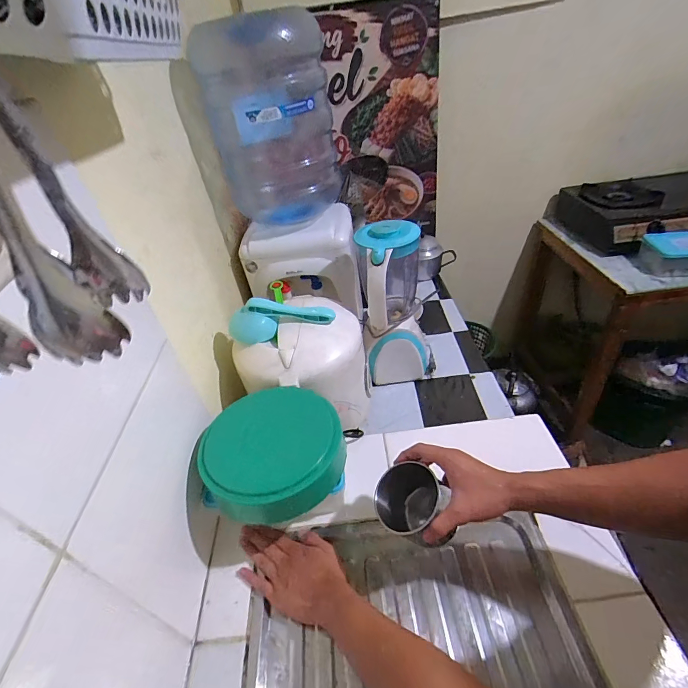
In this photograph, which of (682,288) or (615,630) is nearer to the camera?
(615,630)

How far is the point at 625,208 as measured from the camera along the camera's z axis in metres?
1.269

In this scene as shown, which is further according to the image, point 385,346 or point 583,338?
point 583,338

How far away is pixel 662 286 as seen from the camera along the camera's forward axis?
1088mm

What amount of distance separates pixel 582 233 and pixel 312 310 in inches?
43.44

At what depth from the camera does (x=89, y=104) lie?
45.4cm

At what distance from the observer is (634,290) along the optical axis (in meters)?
1.116

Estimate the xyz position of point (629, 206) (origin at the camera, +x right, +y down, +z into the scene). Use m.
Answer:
(0.979, -0.471, 1.277)

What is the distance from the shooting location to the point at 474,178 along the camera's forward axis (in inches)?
54.60

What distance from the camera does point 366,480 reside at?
0.655m

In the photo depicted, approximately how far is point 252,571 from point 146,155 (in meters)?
0.665

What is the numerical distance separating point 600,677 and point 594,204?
137.0cm

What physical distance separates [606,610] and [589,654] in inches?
2.24

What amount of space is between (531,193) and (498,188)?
0.541 ft

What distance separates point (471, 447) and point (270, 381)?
1.282ft

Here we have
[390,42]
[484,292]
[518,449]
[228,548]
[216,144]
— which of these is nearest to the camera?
[228,548]

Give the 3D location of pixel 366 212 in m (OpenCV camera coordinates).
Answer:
(0.079, -0.454, 1.287)

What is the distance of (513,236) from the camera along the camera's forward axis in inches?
64.95

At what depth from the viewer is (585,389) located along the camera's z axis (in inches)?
61.59

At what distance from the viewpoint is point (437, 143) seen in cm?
120.0

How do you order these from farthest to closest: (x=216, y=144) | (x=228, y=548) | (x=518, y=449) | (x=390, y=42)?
(x=390, y=42) > (x=216, y=144) > (x=518, y=449) > (x=228, y=548)

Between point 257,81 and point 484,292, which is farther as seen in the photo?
point 484,292

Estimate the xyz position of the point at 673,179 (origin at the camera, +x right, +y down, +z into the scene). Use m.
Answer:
(1.236, -0.616, 1.397)
